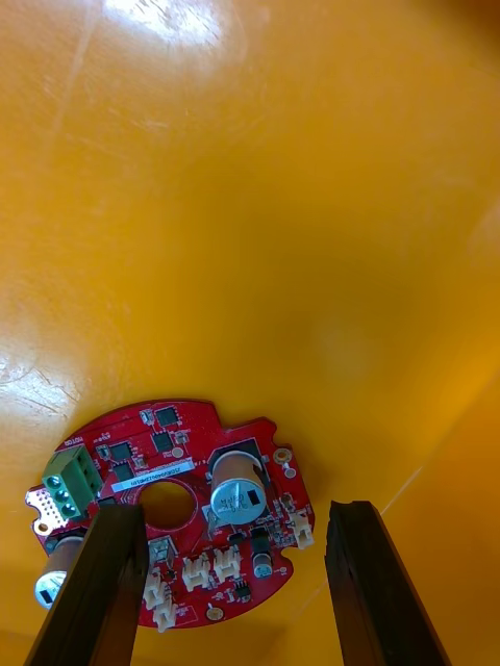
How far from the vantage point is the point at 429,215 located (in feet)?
0.365

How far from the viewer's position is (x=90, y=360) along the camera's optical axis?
12.1 centimetres

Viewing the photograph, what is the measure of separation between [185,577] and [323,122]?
0.145 meters

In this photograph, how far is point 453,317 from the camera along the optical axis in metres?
0.124

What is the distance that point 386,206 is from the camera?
0.109 metres

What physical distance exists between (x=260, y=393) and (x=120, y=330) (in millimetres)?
47

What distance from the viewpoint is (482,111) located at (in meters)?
0.102

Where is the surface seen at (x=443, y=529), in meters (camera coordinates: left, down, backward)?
(-0.067, 0.068, -0.133)

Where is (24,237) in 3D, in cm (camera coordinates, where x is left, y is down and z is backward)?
(5.6, -2.2, -10.5)

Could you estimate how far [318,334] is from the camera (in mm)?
123

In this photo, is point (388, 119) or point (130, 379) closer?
point (388, 119)

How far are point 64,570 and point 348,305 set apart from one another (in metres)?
0.117

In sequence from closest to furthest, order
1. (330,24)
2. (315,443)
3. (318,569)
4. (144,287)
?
(330,24)
(144,287)
(315,443)
(318,569)

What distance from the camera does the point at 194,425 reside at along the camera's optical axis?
0.129 m

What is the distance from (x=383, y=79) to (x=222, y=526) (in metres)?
0.140

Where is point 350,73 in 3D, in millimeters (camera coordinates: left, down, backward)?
(-26, -59, -96)

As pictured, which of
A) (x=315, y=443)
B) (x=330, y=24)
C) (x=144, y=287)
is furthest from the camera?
(x=315, y=443)

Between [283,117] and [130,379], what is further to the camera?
[130,379]

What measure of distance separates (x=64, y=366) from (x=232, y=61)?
0.306 feet

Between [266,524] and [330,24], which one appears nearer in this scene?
[330,24]

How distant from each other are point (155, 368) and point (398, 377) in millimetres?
77

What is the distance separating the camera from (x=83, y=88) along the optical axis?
3.67 inches

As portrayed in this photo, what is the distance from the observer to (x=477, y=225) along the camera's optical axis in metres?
0.113
